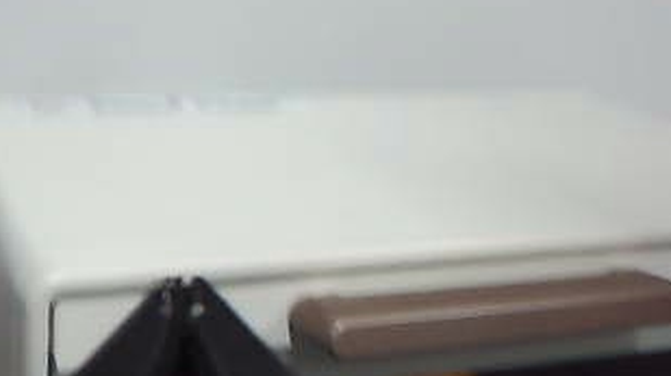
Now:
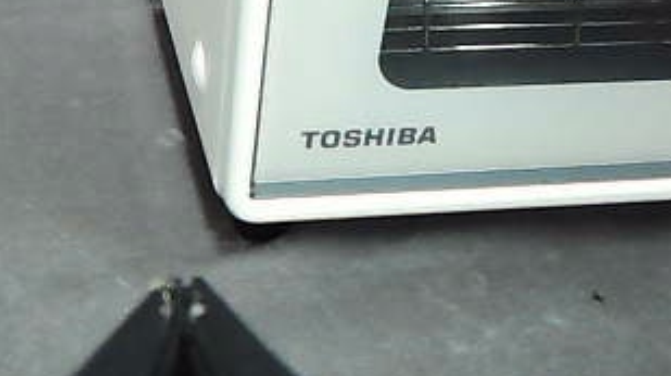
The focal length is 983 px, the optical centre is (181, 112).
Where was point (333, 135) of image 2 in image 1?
out of view
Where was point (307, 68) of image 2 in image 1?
out of view
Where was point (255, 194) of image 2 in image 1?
out of view
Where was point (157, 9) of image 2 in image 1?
out of view
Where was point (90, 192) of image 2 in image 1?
out of view
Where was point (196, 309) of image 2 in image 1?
on the gripper
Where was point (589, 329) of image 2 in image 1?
out of view
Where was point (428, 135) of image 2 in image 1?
out of view
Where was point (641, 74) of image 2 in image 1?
out of view
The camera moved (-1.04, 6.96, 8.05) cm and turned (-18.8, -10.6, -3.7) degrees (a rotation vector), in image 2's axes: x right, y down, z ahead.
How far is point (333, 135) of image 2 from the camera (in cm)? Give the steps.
Match in image 1: out of view, so can't triangulate
Estimated depth ≈ 28.5 cm
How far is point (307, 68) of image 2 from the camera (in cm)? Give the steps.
Match in image 1: out of view, so can't triangulate
Estimated depth ≈ 27.1 cm
